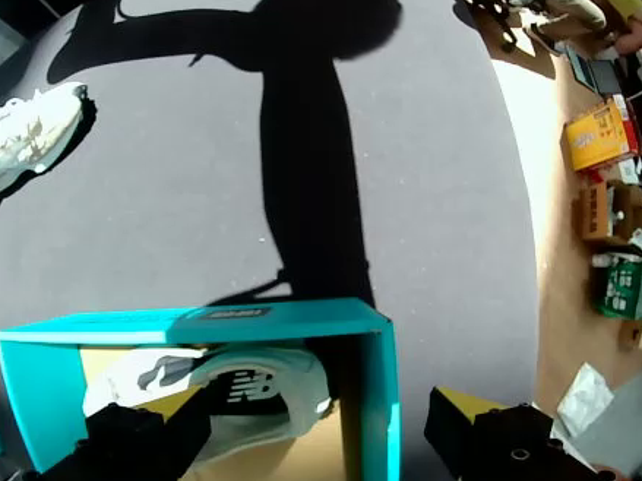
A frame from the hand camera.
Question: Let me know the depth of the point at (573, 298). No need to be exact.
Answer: 1071 mm.

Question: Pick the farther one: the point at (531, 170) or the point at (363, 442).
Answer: The point at (531, 170).

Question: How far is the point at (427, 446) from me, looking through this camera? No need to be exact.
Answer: 295 mm.

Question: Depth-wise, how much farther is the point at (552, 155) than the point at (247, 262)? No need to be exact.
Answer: 802 mm.

